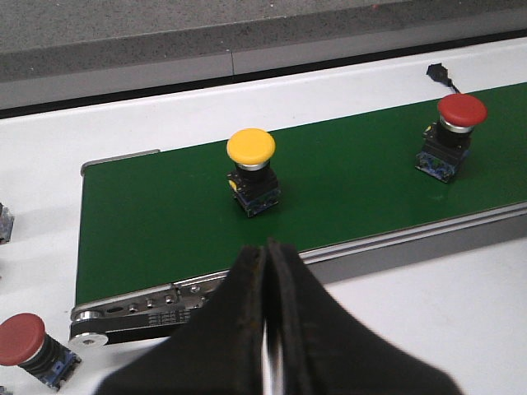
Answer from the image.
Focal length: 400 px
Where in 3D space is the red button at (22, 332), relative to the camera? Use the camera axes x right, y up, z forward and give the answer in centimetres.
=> [-17.7, -11.3, 29.8]
